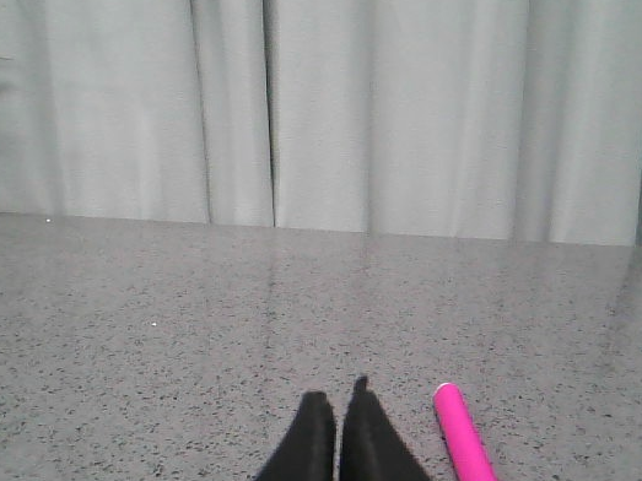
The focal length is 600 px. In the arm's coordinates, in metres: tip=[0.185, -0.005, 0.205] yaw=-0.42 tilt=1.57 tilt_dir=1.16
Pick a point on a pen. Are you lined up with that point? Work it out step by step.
Pen: pixel (471, 465)
Where the gripper would land, going straight down: below the image
Error right in the image ≈ 0.064 m
Error up in the image ≈ 0.117 m
Image right, in the arm's axes = (cos(yaw), sin(yaw)) = (cos(-0.42), sin(-0.42)) = (0.913, -0.408)
Image up, in the arm's axes = (-sin(yaw), cos(yaw)) = (0.408, 0.913)
Move = error right × image right + error up × image up = 0.064 × (0.913, -0.408) + 0.117 × (0.408, 0.913) = (0.106, 0.081) m
Goal = tip + move = (0.185, -0.005) + (0.106, 0.081) = (0.291, 0.076) m
Distance to move = √(0.106² + 0.081²) = 0.133 m
Lined up (within 0.02 m)? 0.133 ≥ 0.02, so no
